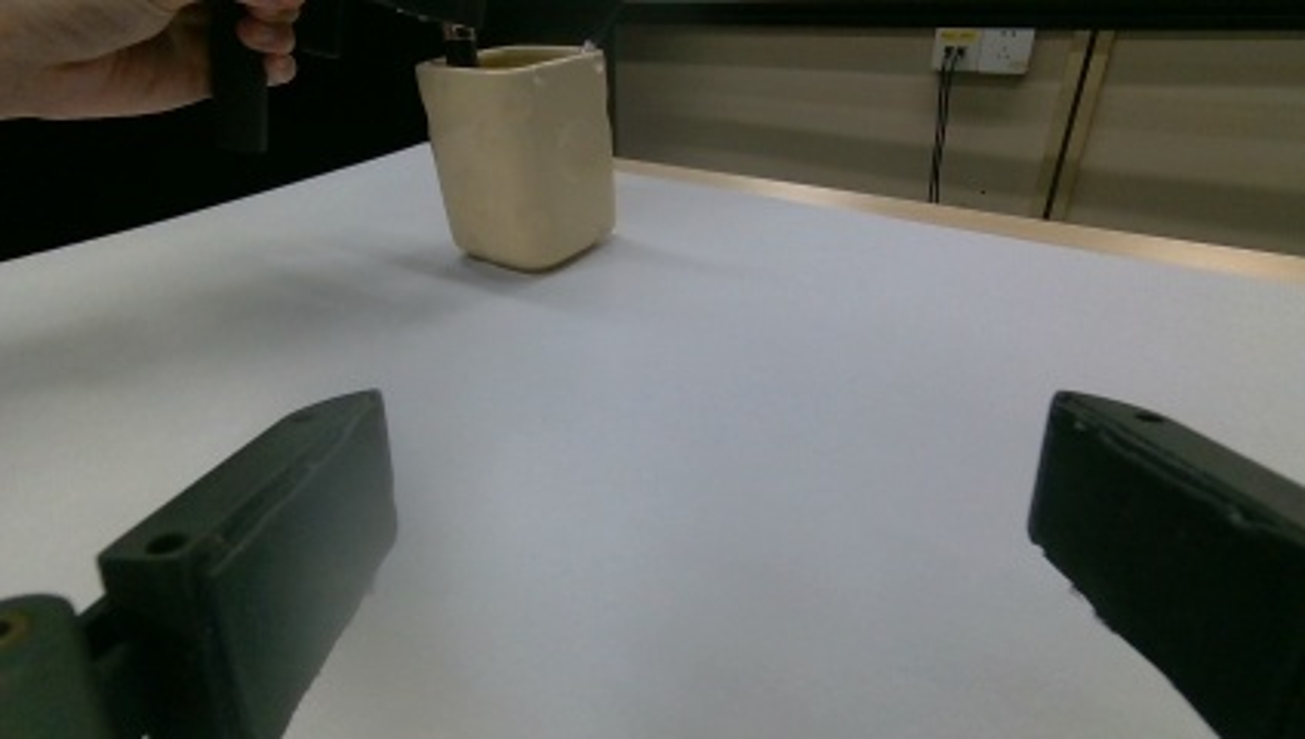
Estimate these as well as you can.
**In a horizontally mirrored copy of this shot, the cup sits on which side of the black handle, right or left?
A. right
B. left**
B.

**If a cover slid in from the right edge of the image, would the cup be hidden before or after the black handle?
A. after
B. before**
B.

